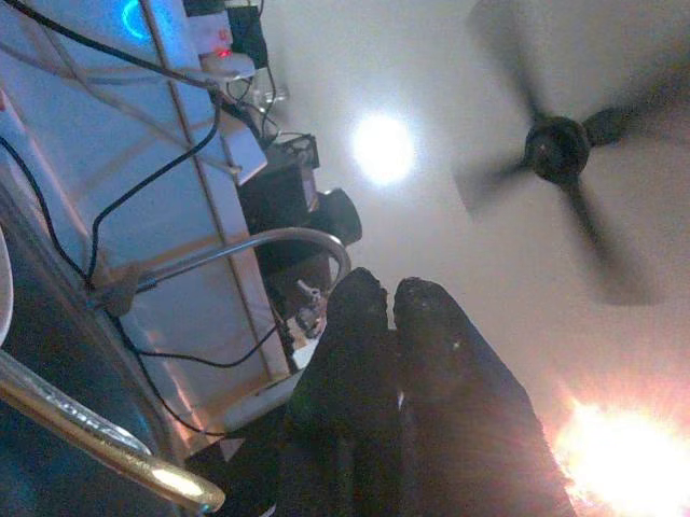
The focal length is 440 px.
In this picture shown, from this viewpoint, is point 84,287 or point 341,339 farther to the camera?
point 84,287

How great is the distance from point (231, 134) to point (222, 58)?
91 mm

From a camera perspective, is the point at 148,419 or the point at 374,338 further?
the point at 148,419

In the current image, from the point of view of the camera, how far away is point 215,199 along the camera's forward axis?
589mm

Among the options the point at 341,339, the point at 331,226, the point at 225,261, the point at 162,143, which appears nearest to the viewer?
the point at 341,339

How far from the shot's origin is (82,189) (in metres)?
0.510

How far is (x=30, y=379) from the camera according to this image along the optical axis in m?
0.126

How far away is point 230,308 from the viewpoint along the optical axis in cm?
71.8

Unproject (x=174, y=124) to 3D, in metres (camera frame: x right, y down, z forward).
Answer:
(-0.210, -0.169, 0.519)

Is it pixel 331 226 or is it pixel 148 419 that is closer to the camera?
pixel 148 419

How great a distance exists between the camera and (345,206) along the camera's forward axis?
88.6cm

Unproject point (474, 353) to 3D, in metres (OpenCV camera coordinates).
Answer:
(0.020, 0.014, 0.068)

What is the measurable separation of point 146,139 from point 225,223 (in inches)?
5.99

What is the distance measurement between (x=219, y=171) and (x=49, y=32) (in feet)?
0.721

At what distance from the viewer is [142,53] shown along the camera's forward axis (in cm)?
45.3

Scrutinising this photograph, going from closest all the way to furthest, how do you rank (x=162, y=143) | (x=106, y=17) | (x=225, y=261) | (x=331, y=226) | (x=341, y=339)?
(x=341, y=339)
(x=106, y=17)
(x=162, y=143)
(x=225, y=261)
(x=331, y=226)

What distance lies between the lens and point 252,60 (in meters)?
0.555

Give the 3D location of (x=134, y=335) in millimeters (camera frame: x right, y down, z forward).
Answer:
(-326, 109, 659)

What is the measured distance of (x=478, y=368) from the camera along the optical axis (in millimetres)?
65

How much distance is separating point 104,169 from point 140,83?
0.366 ft

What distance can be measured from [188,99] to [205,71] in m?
0.040

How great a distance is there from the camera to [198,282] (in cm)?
67.1

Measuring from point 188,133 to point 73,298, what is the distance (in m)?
0.239
